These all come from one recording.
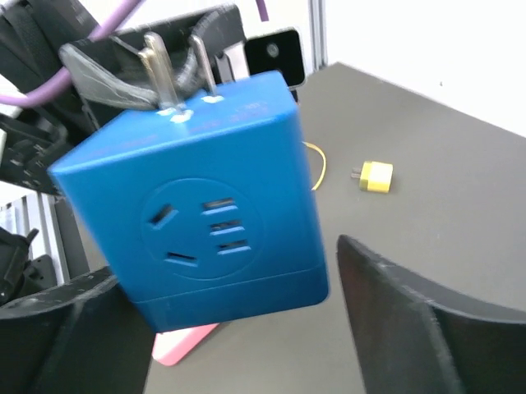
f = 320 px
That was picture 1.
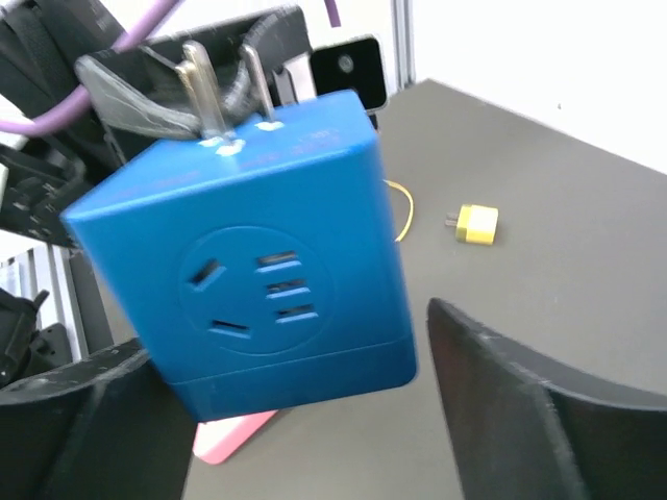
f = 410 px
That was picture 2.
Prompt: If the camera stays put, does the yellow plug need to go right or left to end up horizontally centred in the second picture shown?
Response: left

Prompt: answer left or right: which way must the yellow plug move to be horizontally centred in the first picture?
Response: left

